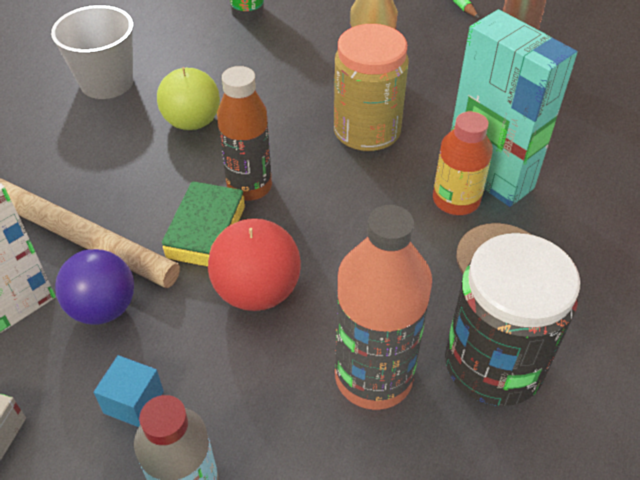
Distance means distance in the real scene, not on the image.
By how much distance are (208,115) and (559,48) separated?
1.220 feet

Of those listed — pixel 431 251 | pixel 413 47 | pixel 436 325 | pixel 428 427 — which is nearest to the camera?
pixel 428 427

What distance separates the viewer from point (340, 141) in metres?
0.829

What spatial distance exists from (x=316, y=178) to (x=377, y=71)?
13.1 cm

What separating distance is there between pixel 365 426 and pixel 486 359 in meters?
0.115

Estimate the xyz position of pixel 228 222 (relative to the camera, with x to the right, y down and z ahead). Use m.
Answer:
(-0.089, -0.017, 0.717)

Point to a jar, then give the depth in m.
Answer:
[370,86], 0.744 m

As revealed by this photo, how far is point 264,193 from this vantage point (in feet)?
2.534

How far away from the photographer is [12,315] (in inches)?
26.06

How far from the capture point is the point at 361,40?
75.2 cm

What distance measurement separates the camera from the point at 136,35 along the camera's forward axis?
96.1cm

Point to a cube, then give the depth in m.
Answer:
(127, 389), 0.587 m

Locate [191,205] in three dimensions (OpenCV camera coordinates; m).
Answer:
(-0.127, -0.034, 0.732)

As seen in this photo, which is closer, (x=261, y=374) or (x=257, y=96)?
(x=261, y=374)

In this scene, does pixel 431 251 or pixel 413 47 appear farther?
pixel 413 47

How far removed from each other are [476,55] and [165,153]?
34.9 centimetres

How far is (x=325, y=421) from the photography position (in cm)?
60.8

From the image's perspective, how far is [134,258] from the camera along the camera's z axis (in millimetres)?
689

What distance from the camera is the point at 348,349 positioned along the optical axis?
0.565 m
